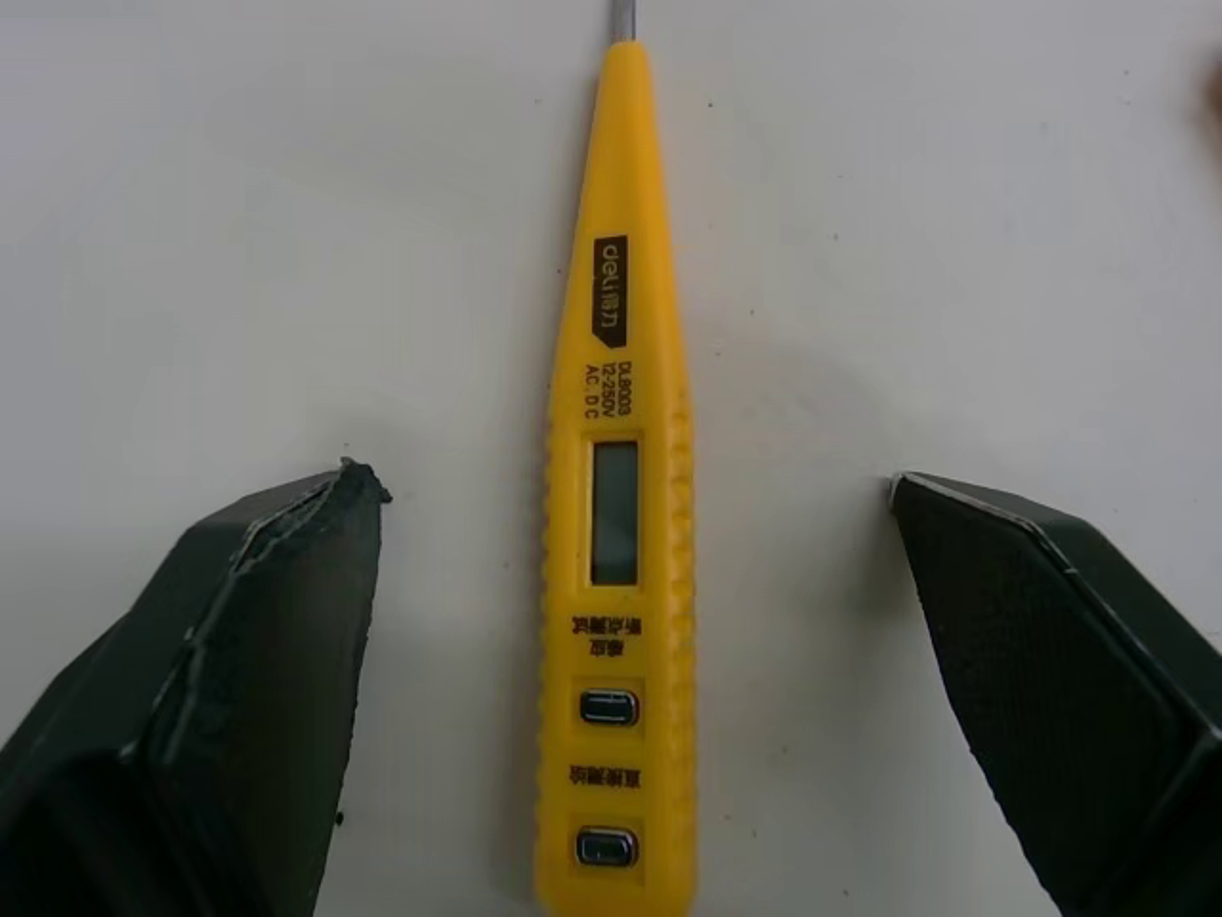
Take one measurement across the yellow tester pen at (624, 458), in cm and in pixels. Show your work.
Real size: about 1.7 cm
Endpoints: (548, 458), (692, 458)
Size in the image = 692 - 548 = 144 px
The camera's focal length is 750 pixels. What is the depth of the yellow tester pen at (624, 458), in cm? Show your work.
Depth = focal length * real size / size in the image = 750 * 1.7 / 144 = 8.9 cm
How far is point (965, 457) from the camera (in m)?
0.097
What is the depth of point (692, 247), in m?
0.102
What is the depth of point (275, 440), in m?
0.102
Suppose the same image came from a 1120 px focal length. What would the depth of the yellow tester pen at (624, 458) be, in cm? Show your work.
Depth = focal length * real size / size in the image = 1120 * 1.7 / 144 = 13.2 cm
